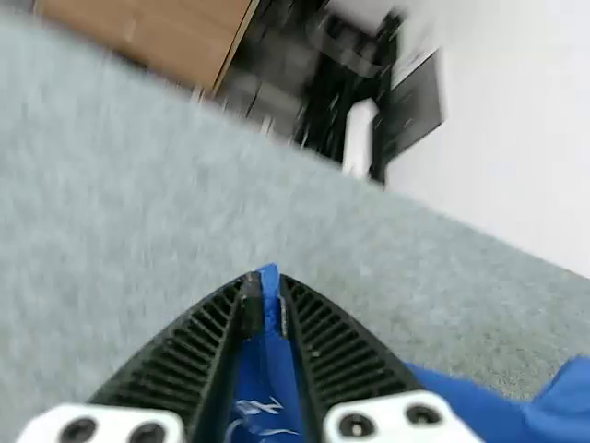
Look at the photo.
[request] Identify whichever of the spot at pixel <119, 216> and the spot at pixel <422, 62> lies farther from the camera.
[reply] the spot at pixel <422, 62>
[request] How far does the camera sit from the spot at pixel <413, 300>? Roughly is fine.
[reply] 453 millimeters
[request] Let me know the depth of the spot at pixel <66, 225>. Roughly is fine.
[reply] 367 millimeters
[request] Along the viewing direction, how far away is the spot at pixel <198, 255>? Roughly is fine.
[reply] 395 millimeters
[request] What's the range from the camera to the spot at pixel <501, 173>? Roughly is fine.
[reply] 854 millimeters
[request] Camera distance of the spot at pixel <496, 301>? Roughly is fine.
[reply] 492 millimeters
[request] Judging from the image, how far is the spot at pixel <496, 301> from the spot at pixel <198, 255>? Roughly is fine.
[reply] 348 millimeters
